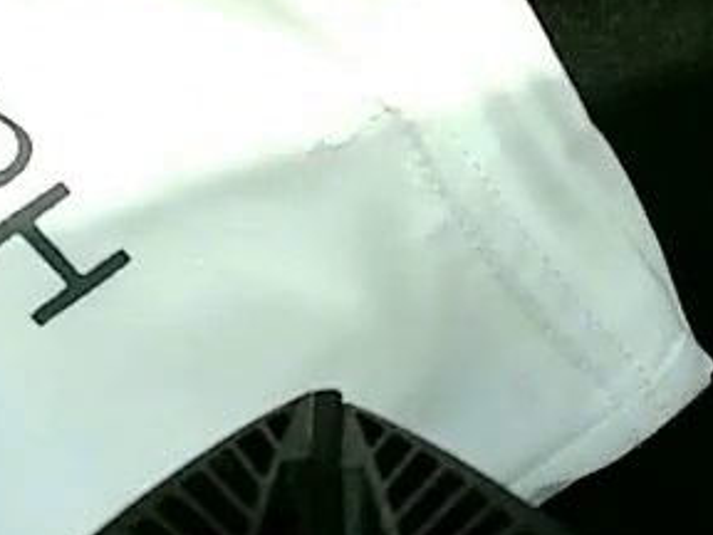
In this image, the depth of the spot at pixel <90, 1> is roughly 16.6 cm.
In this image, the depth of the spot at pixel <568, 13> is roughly 16.9 cm.
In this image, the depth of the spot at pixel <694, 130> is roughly 17.3 cm.
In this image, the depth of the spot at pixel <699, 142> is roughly 17.3 cm.
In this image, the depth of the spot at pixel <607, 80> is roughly 17.1 cm.
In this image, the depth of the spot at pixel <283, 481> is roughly 11.7 cm.
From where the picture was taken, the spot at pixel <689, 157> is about 17.4 cm away.
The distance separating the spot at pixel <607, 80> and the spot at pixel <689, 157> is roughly 1.8 cm.
